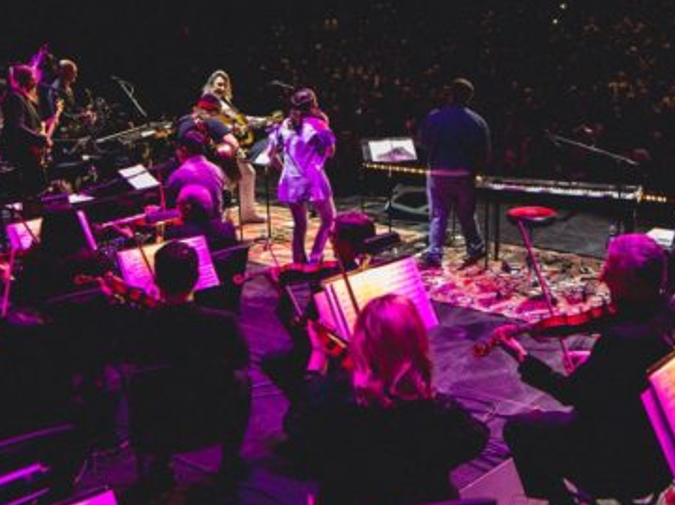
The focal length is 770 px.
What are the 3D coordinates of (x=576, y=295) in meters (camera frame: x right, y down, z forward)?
(2.18, 0.39, 6.88)

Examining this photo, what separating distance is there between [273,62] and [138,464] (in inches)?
416

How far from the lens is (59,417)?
11.6 feet

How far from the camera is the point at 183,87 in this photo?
15.0m

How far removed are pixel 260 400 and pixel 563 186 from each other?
12.6ft

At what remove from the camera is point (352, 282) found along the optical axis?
13.1 feet

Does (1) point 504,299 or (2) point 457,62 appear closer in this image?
(1) point 504,299

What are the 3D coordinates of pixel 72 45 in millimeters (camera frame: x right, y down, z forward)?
(-5238, -4118, 15426)

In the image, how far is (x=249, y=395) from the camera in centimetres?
403

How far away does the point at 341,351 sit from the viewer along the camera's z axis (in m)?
3.69

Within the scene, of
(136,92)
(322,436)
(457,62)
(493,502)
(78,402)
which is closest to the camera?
(493,502)

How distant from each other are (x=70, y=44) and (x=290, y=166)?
32.3ft

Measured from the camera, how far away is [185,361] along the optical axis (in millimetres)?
3732

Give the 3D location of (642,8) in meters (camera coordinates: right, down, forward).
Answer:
(4.16, -3.33, 9.98)

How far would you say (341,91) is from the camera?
505 inches

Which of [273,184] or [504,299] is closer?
[504,299]

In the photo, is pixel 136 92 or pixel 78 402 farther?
pixel 136 92

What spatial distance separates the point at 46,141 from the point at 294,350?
5133 millimetres

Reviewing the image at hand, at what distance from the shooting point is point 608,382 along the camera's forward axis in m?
3.02

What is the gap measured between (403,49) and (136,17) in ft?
19.6

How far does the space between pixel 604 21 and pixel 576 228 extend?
10.9 ft

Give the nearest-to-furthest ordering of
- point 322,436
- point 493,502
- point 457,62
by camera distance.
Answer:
point 493,502, point 322,436, point 457,62

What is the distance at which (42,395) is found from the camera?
11.5 feet
